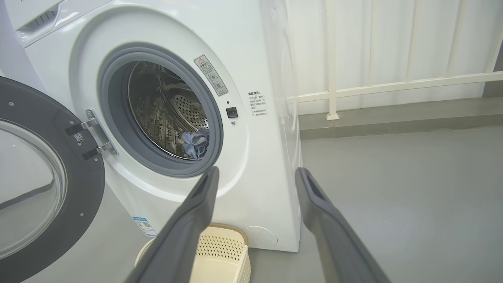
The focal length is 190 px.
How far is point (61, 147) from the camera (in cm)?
43.2
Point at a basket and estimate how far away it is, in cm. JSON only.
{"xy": [221, 266], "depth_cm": 57.0}
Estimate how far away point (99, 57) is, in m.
0.399
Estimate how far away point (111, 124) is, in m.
0.488
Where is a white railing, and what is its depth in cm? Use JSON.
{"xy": [449, 79], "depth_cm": 87.6}
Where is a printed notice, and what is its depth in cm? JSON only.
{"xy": [201, 61], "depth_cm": 35.2}
